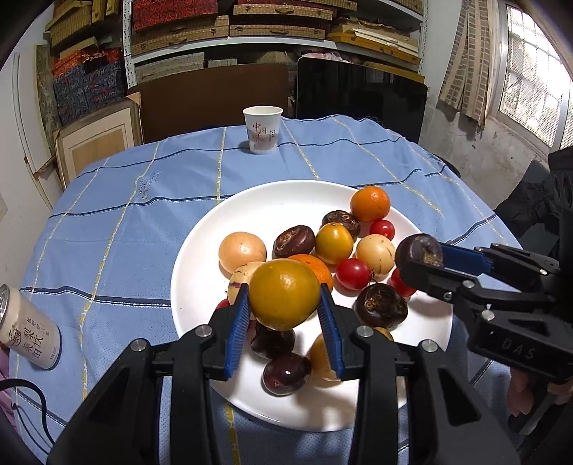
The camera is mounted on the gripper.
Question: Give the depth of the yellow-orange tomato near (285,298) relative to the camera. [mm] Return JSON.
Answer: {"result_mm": 96}

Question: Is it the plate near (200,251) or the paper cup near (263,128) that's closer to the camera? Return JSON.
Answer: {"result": "plate"}

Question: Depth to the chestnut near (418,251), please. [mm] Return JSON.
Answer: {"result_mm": 131}

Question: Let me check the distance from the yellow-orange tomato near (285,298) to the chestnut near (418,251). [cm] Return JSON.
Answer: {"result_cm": 10.0}

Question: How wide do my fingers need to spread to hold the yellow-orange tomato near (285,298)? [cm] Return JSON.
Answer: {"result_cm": 3.4}

